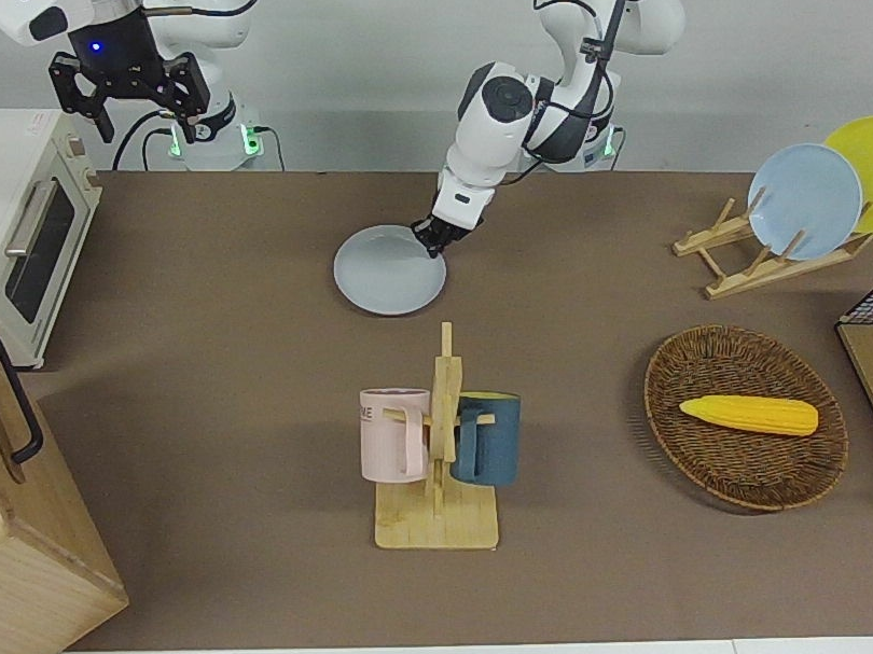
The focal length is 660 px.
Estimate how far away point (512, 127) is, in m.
0.844
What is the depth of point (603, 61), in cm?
89.8
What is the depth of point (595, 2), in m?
0.870
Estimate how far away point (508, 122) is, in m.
0.840
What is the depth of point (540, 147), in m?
0.943
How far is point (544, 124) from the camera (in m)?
0.917
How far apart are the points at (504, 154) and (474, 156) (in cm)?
4.0
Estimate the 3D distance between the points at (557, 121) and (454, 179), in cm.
16.3
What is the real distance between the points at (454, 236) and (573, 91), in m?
0.294
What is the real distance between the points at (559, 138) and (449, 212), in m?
0.185
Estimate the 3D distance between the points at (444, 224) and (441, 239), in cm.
3.4
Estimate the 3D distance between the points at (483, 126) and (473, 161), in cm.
5.8
